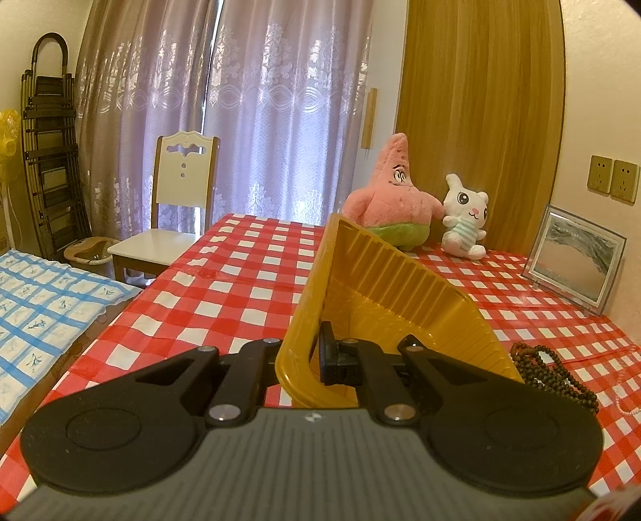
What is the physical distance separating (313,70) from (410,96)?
93.7cm

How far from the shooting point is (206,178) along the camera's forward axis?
1400mm

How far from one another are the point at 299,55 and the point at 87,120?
4.666 ft

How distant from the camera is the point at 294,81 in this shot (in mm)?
1345

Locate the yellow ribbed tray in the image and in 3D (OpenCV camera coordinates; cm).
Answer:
[385, 288], at (8.4, 4.1, 33.9)

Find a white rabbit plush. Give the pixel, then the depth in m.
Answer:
(465, 220), 0.586 m

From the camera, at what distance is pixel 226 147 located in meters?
1.45

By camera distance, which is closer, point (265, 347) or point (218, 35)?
point (265, 347)

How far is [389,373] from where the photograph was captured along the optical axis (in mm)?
78

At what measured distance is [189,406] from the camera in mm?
62

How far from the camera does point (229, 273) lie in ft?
1.38

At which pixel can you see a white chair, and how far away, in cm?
[182,189], 142.3 cm

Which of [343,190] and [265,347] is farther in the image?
[343,190]

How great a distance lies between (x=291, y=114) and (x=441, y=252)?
112.5cm

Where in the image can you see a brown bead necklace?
[549, 372]

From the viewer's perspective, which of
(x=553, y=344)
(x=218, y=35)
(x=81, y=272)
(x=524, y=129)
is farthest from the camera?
(x=218, y=35)

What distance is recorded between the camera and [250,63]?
1.29m

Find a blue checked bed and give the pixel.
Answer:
[44,288]

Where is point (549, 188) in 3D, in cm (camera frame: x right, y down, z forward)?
(67.0, -18.4, 63.4)

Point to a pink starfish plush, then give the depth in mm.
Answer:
(391,204), 555 mm

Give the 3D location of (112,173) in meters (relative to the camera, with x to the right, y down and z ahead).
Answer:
(-1.243, -0.495, 1.507)

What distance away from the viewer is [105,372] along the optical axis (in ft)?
0.66

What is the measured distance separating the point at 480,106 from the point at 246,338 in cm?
71.0
